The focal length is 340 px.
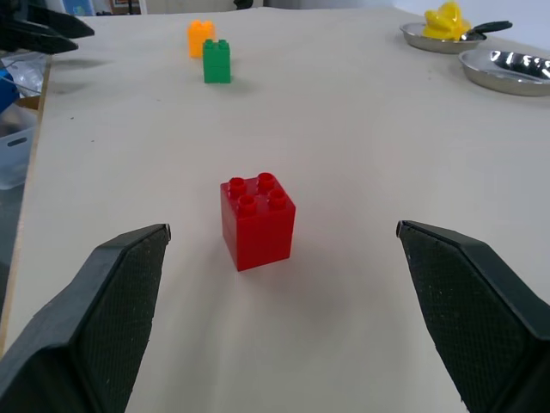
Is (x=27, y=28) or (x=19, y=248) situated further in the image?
(x=27, y=28)

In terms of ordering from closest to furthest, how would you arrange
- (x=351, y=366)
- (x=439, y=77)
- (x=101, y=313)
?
1. (x=101, y=313)
2. (x=351, y=366)
3. (x=439, y=77)

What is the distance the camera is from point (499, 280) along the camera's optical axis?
0.213ft

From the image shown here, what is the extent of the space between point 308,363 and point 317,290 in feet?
0.132

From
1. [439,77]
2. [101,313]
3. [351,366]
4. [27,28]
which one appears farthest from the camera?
[439,77]

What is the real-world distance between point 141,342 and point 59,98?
1.186ft

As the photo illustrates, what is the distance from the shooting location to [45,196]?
0.226 meters

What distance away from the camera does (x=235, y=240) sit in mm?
169

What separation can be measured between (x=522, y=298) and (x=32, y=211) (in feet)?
0.819

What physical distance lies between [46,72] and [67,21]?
85mm

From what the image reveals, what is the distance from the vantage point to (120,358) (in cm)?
6.7

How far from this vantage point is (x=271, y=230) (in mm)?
171

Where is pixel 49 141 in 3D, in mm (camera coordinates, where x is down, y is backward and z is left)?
(-54, -283, 185)

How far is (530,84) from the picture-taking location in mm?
403

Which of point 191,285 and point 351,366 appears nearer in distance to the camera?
point 351,366

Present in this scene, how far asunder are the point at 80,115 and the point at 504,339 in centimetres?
36.1

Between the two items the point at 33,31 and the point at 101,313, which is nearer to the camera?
the point at 101,313

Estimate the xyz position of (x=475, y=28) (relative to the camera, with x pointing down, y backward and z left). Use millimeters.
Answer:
(-300, -570, -350)

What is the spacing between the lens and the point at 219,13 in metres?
0.740

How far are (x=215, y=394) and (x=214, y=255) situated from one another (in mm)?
76

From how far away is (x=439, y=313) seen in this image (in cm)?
8.0

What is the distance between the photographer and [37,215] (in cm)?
21.1

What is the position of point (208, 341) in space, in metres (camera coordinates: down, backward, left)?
(0.060, -0.150, 0.027)
